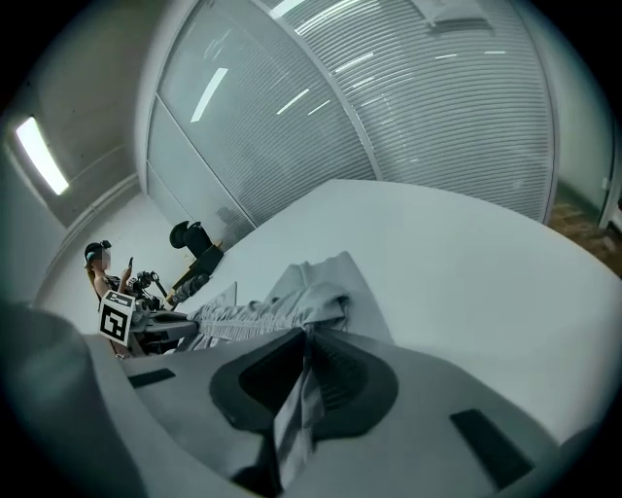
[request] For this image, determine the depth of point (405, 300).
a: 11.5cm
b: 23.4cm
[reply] a
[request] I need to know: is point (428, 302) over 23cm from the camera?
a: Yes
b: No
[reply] b
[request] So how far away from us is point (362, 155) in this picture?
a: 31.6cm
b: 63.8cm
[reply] b
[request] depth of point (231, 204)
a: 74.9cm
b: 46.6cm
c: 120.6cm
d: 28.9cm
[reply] c
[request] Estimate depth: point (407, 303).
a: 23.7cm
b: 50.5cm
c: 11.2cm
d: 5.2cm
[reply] c
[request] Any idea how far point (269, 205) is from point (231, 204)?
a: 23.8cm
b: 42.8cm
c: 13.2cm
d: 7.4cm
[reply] b
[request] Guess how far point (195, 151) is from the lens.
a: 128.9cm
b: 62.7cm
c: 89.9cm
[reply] c
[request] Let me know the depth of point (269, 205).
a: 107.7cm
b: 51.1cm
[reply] a
